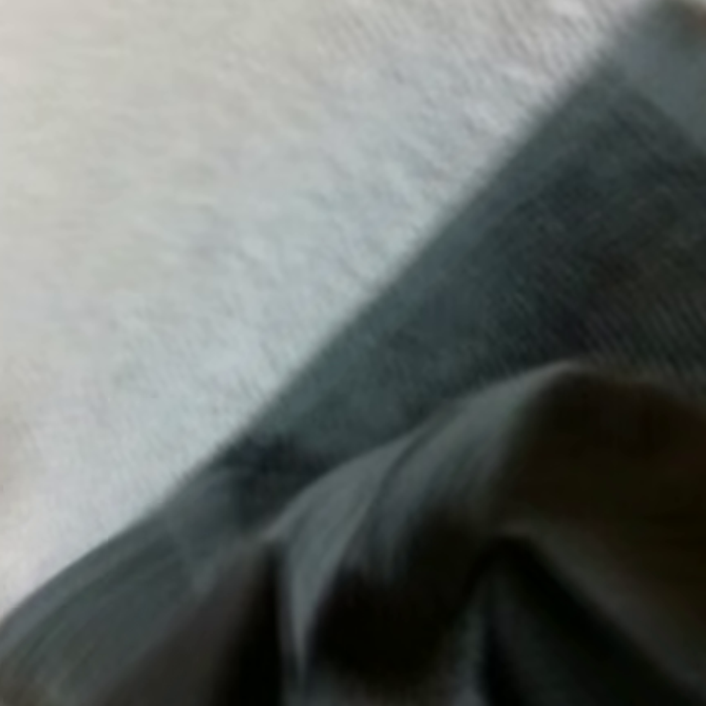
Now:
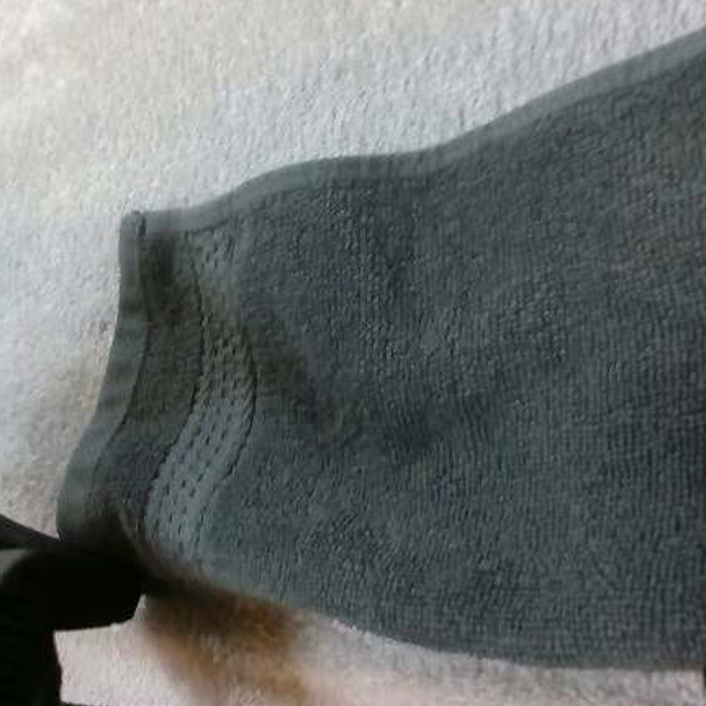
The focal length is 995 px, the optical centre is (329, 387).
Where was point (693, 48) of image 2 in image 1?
[458, 235]
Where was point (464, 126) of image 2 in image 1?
[271, 393]
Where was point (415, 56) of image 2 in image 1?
[193, 332]
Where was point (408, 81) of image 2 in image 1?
[198, 360]
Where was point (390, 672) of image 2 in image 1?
out of view
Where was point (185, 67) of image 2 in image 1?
out of view
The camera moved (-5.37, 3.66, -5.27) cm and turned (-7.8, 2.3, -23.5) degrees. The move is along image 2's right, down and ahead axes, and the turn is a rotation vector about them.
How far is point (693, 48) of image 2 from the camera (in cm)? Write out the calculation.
Match in image 1: (458, 235)
Lens distortion: small
Corrected for the turn = (458, 235) rotated by (7.8, -2.3, 23.5) degrees = (500, 156)
Parallax in x = 500 - 693 = -193 px
Pixels from centre = 500 - 329 = 171 px
Depth = (focal length × move right - pixels from centre × move ahead) / parallax = (995 × (-5.37) - 171 × (-5.27)) / (-193) = (-5343.15 - (-901.17)) / (-193) = -4441.98 / (-193) = 23.0 cm
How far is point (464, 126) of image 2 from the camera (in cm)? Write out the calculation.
Match in image 1: (271, 393)
Lens distortion: small
Corrected for the turn = (271, 393) rotated by (7.8, -2.3, 23.5) degrees = (261, 228)
Parallax in x = 261 - 464 = -203 px
Pixels from centre = 261 - 329 = -68 px
Depth = (focal length × move right - pixels from centre × move ahead) / parallax = (995 × (-5.37) - (-68) × (-5.27)) / (-203) = (-5343.15 - 358.36) / (-203) = -5701.51 / (-203) = 28.1 cm
